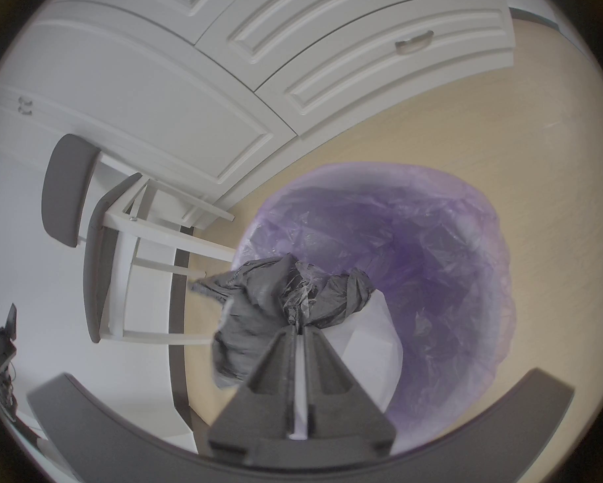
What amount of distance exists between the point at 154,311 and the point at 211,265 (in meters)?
0.481

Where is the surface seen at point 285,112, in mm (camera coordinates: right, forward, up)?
(-40, 393, 346)

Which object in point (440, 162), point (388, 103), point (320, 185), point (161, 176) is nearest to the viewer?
point (320, 185)

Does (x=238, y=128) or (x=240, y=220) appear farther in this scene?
(x=240, y=220)

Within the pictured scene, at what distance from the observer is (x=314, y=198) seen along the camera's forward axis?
0.514 feet

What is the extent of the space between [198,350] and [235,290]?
88.1cm

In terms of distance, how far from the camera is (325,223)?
17.4cm

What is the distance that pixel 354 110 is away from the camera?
0.400m

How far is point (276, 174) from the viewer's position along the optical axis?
0.622 metres

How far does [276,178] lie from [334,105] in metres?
0.324

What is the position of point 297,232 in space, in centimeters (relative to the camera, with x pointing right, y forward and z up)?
(-0.4, 18.1, 0.9)

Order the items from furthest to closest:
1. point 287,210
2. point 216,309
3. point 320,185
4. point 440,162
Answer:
point 216,309, point 440,162, point 287,210, point 320,185

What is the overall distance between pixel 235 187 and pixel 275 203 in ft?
1.912

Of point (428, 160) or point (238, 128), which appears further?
point (238, 128)

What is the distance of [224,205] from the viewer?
29.83 inches

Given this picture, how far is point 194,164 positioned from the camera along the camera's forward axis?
1.657 ft

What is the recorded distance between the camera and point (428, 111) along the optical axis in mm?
309

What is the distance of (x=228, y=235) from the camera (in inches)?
28.82

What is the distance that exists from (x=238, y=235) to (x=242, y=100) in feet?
1.591

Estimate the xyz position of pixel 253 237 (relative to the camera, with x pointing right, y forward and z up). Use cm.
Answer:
(-5.3, 18.2, 0.4)

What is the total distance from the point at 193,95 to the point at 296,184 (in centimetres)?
43.2

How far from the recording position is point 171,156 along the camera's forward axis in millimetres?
451

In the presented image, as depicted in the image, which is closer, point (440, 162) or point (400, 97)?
point (440, 162)
